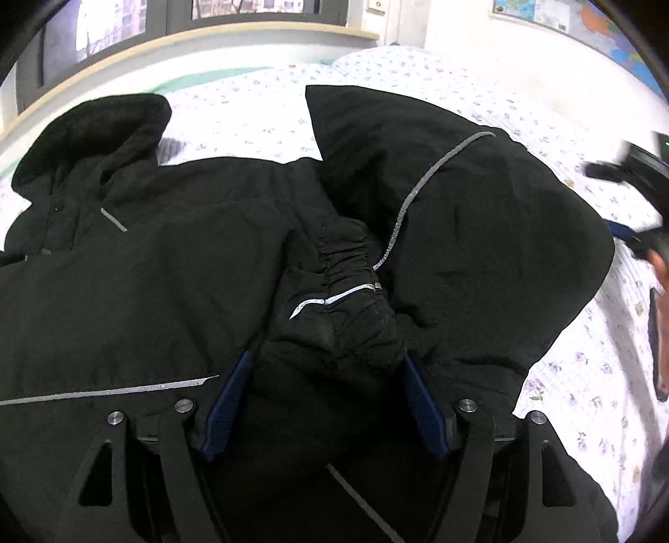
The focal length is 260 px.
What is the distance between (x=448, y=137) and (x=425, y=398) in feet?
0.414

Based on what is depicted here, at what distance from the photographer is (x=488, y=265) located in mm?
102

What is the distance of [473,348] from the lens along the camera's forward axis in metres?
0.101

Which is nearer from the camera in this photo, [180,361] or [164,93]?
[180,361]

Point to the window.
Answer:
(125,25)

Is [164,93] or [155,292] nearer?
[155,292]

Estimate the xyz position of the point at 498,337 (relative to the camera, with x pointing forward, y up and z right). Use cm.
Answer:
(9.8, -2.5, 7.7)

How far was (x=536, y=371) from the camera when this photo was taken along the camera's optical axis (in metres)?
0.119

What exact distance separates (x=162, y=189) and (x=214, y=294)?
5.01 inches

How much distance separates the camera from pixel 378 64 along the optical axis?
46.3 centimetres

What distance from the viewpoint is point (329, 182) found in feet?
0.525

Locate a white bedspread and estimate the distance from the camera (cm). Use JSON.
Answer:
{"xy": [418, 79], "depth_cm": 42.0}

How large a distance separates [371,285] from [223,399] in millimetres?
77

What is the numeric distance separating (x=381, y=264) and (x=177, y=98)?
609mm

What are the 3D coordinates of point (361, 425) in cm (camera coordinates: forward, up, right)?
(9.3, -5.8, 1.3)

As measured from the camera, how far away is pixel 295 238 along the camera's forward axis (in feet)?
0.449

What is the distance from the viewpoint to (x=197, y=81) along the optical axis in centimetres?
44.0

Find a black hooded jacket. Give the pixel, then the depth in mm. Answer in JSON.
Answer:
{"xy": [167, 272], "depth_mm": 123}

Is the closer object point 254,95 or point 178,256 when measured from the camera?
point 178,256

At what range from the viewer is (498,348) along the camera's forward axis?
3.83 inches

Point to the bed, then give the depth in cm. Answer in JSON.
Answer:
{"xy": [439, 79], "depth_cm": 39.9}
